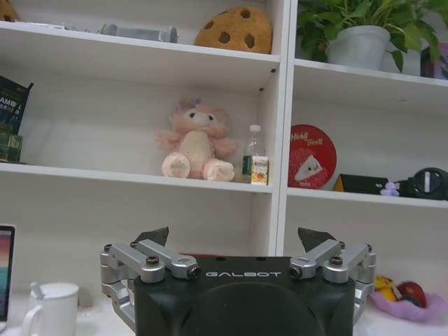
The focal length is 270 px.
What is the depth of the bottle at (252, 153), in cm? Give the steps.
Actual span ≈ 5.7 cm
Edge pixels: (244, 152), (264, 155)
Span in pixels = sqrt((264 - 244)^2 + (155 - 152)^2) = 20 px
Depth = focal length * actual span / span in pixels = 270 * 5.7 / 20 = 77.0 cm
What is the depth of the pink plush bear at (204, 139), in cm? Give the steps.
Actual span ≈ 23.5 cm
Edge pixels: (157, 135), (236, 142)
Span in pixels = sqrt((236 - 157)^2 + (142 - 135)^2) = 79 px
Depth = focal length * actual span / span in pixels = 270 * 23.5 / 79 = 80.3 cm
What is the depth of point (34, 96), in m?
0.882
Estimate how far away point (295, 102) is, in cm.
96.7
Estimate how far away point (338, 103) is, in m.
0.975
